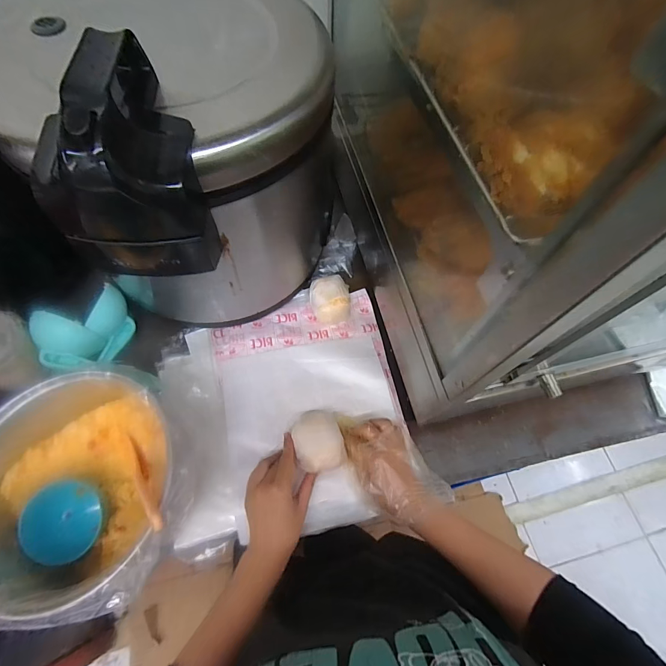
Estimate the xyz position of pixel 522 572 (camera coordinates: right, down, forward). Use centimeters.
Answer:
(19.7, 25.0, 37.3)

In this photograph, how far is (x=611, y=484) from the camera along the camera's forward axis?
1329 mm

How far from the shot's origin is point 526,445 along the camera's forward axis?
0.54 meters

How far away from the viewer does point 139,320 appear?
58.8 centimetres

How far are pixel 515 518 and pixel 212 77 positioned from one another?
4.857 ft

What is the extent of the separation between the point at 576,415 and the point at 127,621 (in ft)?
4.66

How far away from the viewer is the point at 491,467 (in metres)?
0.52

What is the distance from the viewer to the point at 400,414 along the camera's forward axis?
548mm

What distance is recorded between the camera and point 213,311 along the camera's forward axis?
0.58 metres

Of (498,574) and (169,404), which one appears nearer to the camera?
(498,574)

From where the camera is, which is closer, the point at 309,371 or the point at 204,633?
the point at 204,633

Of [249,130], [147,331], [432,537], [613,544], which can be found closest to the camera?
[249,130]

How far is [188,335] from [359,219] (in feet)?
1.17

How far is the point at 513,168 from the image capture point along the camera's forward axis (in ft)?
0.76

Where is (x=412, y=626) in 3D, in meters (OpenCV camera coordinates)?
(0.059, 0.216, 0.263)

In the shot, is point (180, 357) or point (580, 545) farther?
point (580, 545)

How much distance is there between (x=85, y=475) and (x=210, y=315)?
0.28 meters

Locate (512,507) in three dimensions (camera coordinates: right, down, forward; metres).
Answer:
(0.636, 0.617, 1.267)

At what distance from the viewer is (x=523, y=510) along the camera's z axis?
1269mm

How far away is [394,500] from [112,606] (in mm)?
317

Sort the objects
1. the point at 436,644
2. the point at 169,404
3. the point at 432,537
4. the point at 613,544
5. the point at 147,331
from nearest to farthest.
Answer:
the point at 436,644, the point at 432,537, the point at 169,404, the point at 147,331, the point at 613,544

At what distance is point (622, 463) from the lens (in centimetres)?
133.6

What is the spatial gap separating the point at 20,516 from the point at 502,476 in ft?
4.43
